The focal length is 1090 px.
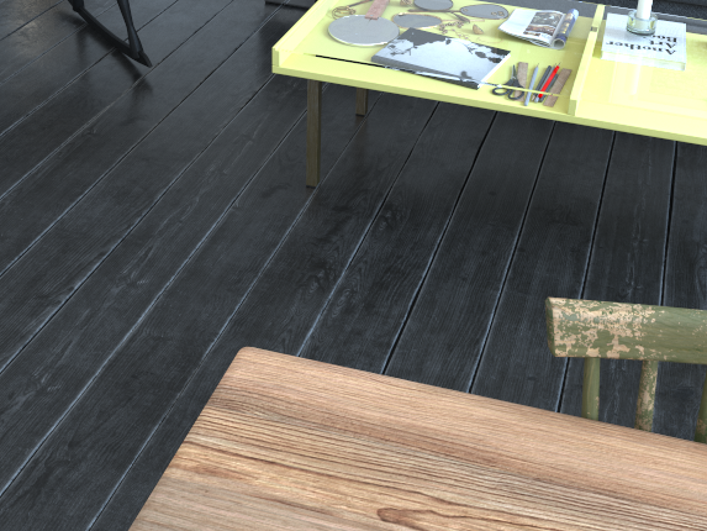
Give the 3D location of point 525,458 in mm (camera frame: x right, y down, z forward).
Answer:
(154, 171, 984)

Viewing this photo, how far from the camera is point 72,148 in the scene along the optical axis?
2.87 metres

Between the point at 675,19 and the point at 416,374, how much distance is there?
37.6 ft

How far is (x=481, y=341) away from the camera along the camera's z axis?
227 centimetres

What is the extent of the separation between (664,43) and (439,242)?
1019 centimetres

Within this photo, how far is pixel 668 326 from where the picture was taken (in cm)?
100

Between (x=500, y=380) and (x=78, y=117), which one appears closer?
(x=500, y=380)

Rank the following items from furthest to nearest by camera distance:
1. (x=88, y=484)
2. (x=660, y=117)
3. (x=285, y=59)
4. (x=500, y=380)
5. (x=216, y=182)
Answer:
1. (x=216, y=182)
2. (x=285, y=59)
3. (x=660, y=117)
4. (x=500, y=380)
5. (x=88, y=484)

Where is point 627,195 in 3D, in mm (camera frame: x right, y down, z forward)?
(708, -178, 2766)

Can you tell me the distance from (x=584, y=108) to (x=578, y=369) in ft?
1.94

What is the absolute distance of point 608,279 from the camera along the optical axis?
2457 mm

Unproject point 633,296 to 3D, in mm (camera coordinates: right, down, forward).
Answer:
(625, 71, 2405)

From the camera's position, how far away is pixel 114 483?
6.34 feet

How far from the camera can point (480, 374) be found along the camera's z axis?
218 cm

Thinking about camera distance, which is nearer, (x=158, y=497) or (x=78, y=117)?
(x=158, y=497)

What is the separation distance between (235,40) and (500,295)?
1506 millimetres

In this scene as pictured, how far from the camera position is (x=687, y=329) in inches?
39.4

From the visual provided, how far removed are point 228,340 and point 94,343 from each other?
0.86ft

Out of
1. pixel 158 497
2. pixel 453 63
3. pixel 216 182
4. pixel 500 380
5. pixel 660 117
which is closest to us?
pixel 158 497

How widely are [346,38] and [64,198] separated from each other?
30.8 ft

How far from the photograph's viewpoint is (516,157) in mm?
2915

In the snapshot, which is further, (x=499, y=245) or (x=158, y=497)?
(x=499, y=245)

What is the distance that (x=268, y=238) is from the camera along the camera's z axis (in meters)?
2.55
